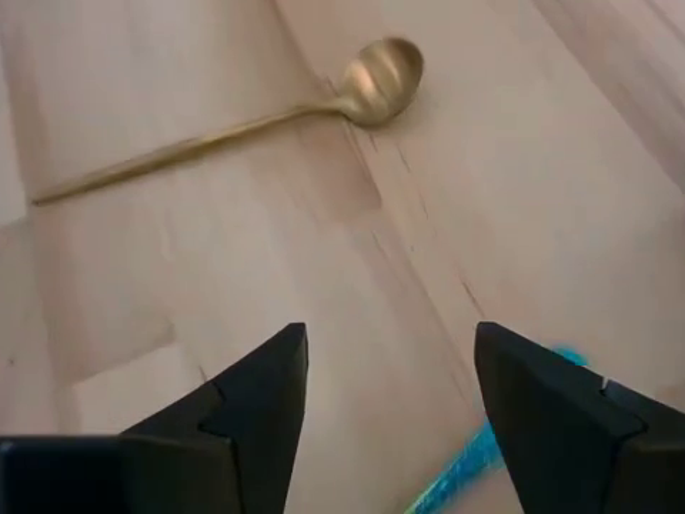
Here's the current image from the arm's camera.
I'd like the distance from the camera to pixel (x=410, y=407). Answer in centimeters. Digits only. 16.3
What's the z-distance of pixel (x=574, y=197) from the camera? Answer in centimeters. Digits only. 18.7
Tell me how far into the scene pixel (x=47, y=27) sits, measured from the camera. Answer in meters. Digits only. 0.244
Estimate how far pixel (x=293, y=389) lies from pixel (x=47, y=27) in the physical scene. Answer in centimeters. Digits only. 25.8
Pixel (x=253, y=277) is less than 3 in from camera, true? No
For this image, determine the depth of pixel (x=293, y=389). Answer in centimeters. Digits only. 8.7
